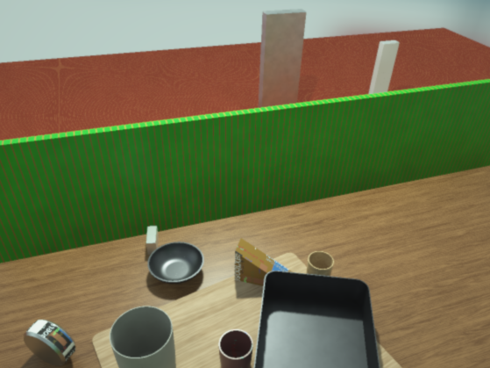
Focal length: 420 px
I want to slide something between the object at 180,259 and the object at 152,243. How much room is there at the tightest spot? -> 0.013 meters.
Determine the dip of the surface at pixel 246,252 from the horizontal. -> 30°.
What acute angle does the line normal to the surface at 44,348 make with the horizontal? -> 0°.
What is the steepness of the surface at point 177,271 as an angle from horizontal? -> 0°.
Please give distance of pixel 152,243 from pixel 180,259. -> 0.070 meters.
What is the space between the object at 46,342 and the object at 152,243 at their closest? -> 0.266 meters.
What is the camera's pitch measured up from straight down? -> 55°.
